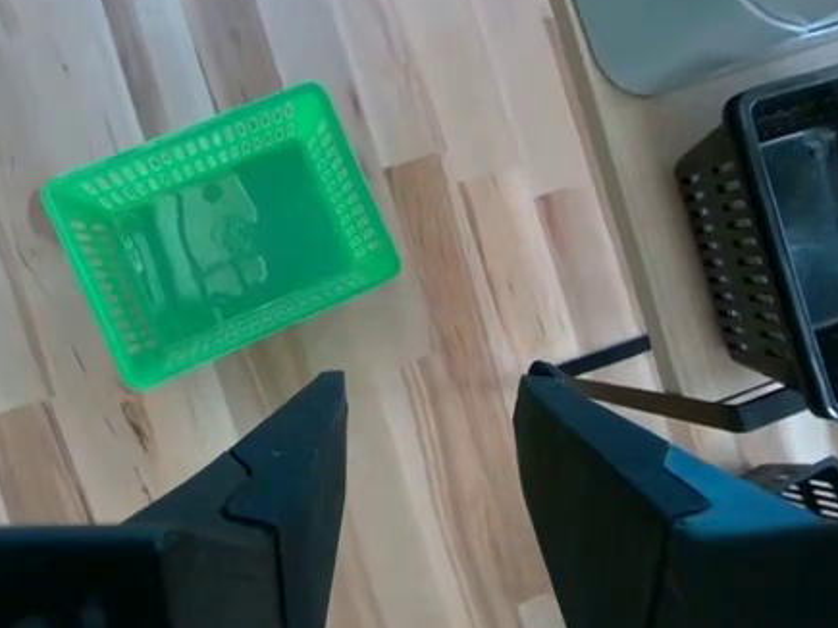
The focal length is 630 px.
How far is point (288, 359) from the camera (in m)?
0.381
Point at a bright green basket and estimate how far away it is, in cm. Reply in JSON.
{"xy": [224, 237], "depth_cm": 37.5}
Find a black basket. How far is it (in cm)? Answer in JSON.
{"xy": [833, 174], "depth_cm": 26.3}
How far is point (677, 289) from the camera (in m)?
0.259
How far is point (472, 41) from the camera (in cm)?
40.9
